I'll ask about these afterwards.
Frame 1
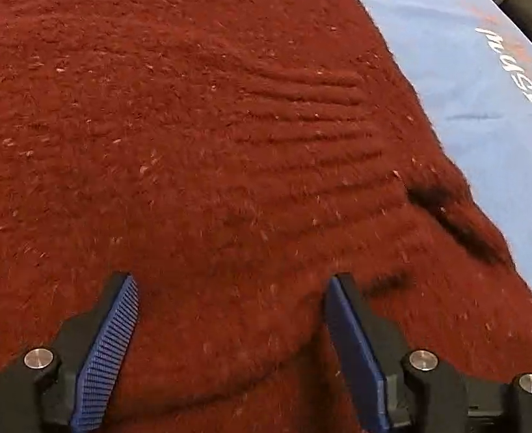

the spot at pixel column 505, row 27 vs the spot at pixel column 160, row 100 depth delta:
0.319 m
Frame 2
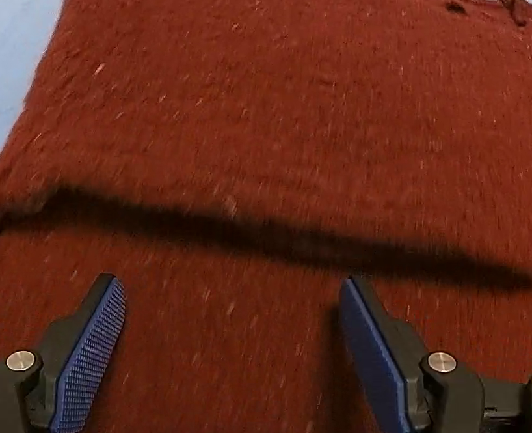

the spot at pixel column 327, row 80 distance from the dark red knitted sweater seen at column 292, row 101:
0.020 m
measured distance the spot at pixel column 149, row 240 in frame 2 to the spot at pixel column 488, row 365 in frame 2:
0.130 m
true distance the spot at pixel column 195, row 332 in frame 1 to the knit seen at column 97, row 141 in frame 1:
0.078 m
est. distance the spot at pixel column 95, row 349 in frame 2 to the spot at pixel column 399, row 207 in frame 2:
0.106 m
